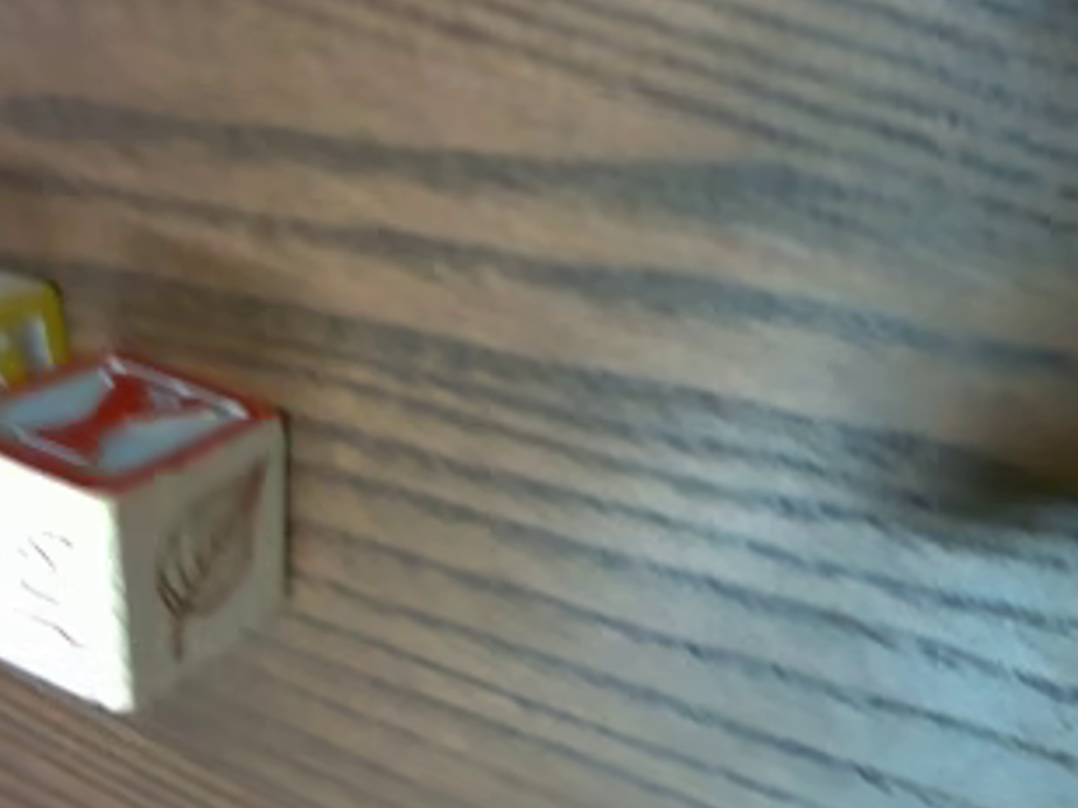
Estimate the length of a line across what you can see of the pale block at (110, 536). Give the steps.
Physical size ≈ 4.5 cm
Edges: (84, 362), (136, 704)
Size in pixels = sqrt((136 - 84)^2 + (704 - 362)^2) = 346 px
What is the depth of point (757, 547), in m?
0.13
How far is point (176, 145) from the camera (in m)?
0.14
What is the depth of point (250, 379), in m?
0.15
